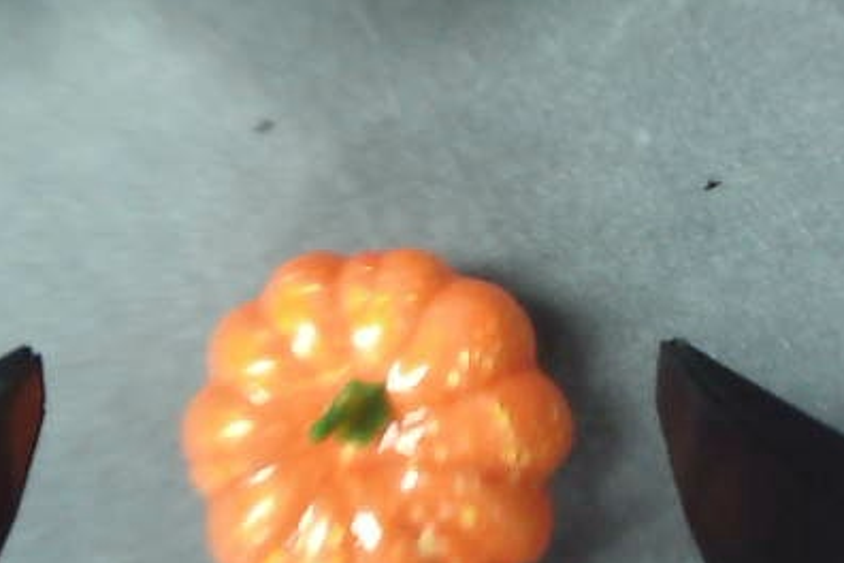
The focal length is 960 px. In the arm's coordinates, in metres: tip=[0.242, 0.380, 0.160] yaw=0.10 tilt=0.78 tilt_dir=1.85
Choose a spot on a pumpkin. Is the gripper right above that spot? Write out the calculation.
Pumpkin: at (380, 470)
Where the gripper would land: (417, 438)
Offset right in the image ≈ -0.008 m
Offset up in the image ≈ -0.006 m
Image right, in the arm's axes = (cos(yaw), sin(yaw)) = (cos(0.10), sin(0.10)) = (0.995, 0.100)
Image up, in the arm's axes = (-sin(yaw), cos(yaw)) = (-0.100, 0.995)
Move = offset right * image right + offset up * image up = -0.008 * (0.995, 0.100) + (-0.006) * (-0.100, 0.995) = (-0.007, -0.007) m
New position = tip + move = (0.242, 0.380) + (-0.007, -0.007) = (0.235, 0.373) m
Length of the move = sqrt((-0.007)^2 + (-0.007)^2) = 0.010 m
Lined up (within 0.02 m)? 0.010 < 0.02, so yes
